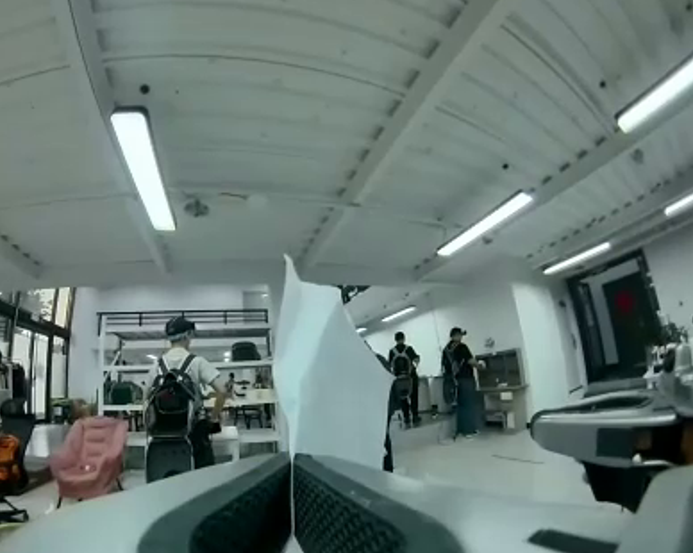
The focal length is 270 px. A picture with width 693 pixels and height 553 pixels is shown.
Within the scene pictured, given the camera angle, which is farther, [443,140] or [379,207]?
[379,207]

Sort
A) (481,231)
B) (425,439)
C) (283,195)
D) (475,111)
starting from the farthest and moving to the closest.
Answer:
(425,439) → (481,231) → (283,195) → (475,111)

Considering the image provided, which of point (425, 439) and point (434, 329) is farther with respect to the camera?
point (434, 329)

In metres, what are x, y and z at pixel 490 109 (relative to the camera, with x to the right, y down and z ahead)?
(1.111, -1.269, 1.896)

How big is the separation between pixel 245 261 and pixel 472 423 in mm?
4341

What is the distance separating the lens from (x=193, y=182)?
207.3 cm

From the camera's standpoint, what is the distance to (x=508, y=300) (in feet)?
14.595

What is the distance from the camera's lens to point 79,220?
74.81 inches

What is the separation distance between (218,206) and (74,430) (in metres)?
2.730

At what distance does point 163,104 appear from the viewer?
4.459 ft

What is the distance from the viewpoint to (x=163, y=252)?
273.4 cm

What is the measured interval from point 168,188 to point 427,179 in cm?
235.3

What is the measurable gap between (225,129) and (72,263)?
291.3 centimetres

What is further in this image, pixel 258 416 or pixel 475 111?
pixel 258 416

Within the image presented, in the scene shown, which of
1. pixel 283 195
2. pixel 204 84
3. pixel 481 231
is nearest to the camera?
pixel 204 84

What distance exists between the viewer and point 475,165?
247.4cm

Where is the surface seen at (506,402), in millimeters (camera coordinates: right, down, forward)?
(2645, 1876, 3870)

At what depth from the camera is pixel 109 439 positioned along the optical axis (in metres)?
1.623

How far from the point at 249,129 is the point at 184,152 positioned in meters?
0.528

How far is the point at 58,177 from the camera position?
55.28 inches

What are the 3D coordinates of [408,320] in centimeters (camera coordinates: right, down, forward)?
(145.2, 99.0, 632.0)

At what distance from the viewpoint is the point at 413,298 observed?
5644 millimetres

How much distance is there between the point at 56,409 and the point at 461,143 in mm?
9463
